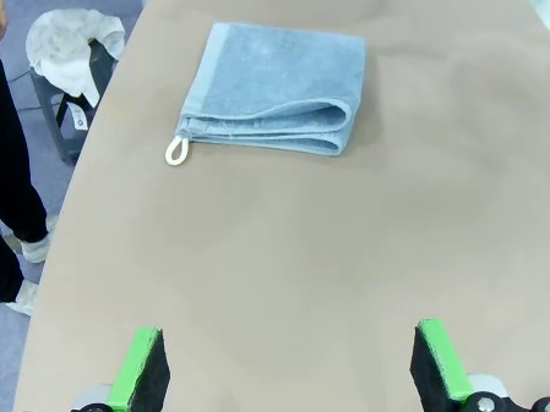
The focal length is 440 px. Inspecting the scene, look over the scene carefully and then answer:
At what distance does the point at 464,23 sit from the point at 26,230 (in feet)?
3.873

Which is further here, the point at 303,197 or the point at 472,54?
the point at 472,54

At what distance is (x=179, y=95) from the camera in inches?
18.88

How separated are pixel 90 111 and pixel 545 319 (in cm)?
141.4

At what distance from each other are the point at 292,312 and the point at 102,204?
20.8cm

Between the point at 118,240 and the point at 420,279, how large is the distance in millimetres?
264

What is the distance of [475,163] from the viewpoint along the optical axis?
0.411 m

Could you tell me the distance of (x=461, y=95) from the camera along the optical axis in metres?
0.463

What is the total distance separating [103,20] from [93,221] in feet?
3.891

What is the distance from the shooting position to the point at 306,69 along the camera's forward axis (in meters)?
0.490

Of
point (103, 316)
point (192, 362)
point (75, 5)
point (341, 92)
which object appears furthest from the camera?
point (75, 5)

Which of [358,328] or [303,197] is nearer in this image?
[358,328]

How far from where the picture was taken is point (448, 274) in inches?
13.77

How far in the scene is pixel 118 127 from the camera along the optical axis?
0.458 m

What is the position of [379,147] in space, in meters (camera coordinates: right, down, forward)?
(0.102, -0.058, 0.426)

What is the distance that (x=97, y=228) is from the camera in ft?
1.281

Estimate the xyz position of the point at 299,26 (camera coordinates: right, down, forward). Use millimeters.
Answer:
(30, -232, 539)

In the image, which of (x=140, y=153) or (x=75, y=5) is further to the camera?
(x=75, y=5)

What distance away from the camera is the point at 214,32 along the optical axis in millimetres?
532

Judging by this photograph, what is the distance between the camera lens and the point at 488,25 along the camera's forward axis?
0.543 meters

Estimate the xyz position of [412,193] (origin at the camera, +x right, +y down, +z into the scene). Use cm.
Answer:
(12.5, -1.1, 39.4)

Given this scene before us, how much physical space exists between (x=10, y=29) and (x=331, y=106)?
2.584m

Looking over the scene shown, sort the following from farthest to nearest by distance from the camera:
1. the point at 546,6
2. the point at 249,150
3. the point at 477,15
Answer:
1. the point at 546,6
2. the point at 477,15
3. the point at 249,150
